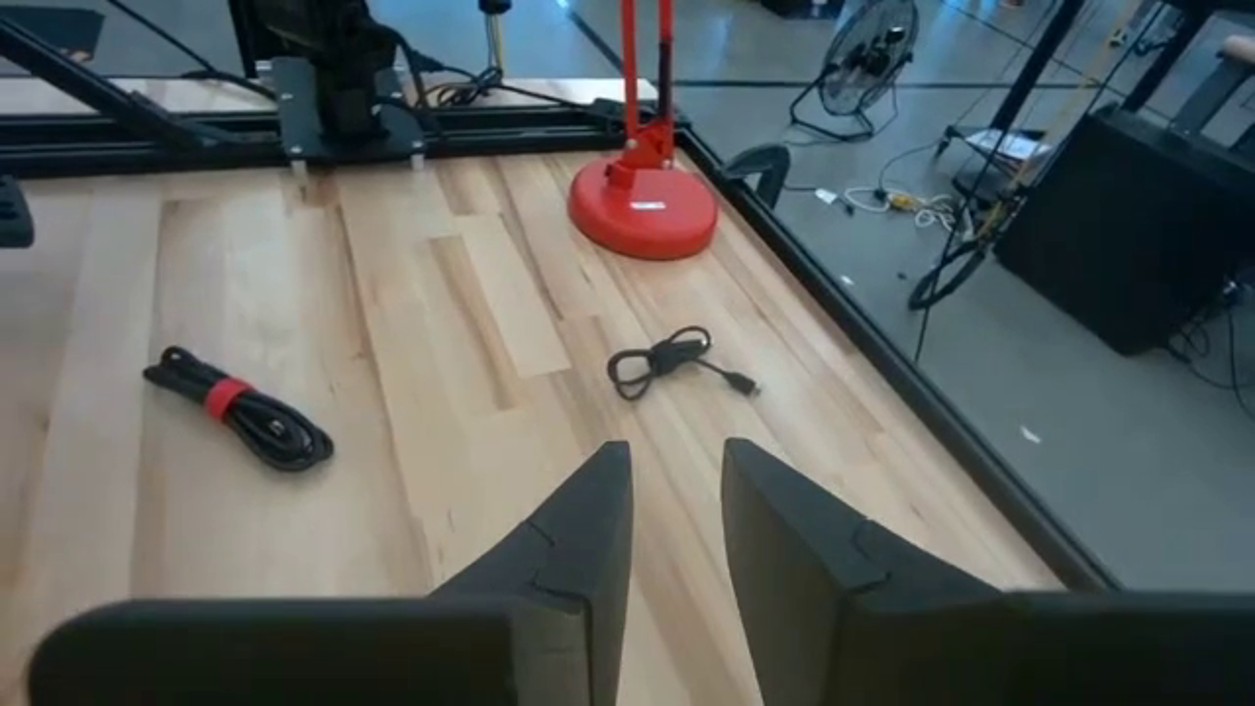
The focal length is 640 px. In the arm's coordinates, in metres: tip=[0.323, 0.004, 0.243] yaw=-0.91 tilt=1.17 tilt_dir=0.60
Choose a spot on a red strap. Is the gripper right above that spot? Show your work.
Red strap: at (228, 389)
Where the gripper would land: below the image
Offset right in the image ≈ -0.215 m
Offset up in the image ≈ 0.190 m
Image right, in the arm's axes = (cos(yaw), sin(yaw)) = (cos(-0.91), sin(-0.91)) = (0.614, -0.790)
Image up, in the arm's axes = (-sin(yaw), cos(yaw)) = (0.790, 0.614)
Move = offset right · image right + offset up · image up = -0.215 · (0.614, -0.790) + 0.190 · (0.790, 0.614) = (0.018, 0.287) m
New position = tip + move = (0.323, 0.004) + (0.018, 0.287) = (0.341, 0.291) m
Distance to move = √(0.018² + 0.287²) = 0.288 m
Lined up (within 0.02 m)? 0.288 ≥ 0.02, so no
